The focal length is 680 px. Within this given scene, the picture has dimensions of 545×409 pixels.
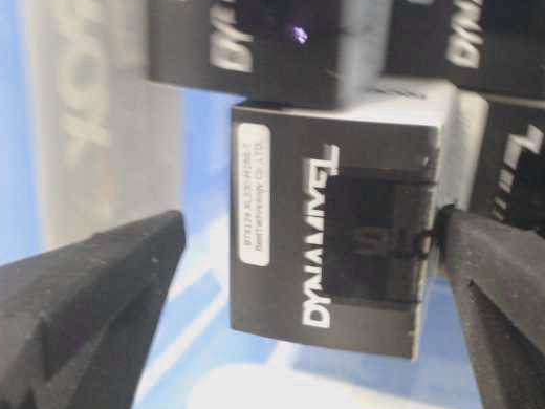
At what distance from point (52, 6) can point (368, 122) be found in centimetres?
7.4

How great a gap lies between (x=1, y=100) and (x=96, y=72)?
24 millimetres

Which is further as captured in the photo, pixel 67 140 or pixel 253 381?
pixel 253 381

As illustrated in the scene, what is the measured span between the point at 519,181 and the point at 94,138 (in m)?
0.118

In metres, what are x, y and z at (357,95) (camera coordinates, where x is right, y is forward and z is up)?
(0.021, 0.166, 0.026)

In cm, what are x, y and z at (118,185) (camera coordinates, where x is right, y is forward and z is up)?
(-4.0, 17.9, 0.5)

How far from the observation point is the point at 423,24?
188mm

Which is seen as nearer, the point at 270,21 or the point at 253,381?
the point at 270,21

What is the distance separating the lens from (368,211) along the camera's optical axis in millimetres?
152

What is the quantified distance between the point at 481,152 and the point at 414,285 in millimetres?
59

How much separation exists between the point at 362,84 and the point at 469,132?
0.041m

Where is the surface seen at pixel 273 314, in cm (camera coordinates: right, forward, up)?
(0.0, 17.1, -2.8)

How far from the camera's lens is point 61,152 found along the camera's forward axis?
16.1 centimetres

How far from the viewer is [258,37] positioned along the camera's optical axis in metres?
0.155

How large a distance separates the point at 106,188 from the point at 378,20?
3.29 inches

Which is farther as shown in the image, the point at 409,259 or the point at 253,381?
the point at 253,381

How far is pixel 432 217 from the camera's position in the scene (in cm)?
15.2

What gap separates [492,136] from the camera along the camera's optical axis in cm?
19.2

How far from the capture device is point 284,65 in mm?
155

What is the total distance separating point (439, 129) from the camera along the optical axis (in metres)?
0.141

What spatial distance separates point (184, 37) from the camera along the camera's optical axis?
0.528ft
